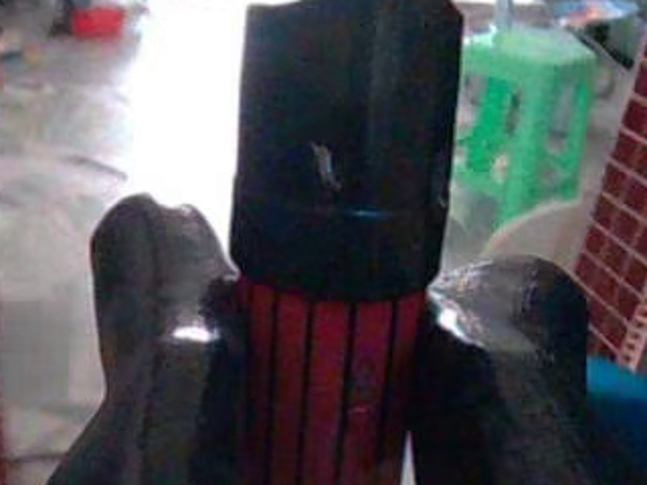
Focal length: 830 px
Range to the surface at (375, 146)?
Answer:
about 76 millimetres
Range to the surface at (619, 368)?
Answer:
about 1049 millimetres
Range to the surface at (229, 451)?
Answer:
about 68 millimetres
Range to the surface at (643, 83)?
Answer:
about 1108 millimetres
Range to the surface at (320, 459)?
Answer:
about 88 millimetres
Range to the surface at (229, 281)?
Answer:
about 89 millimetres
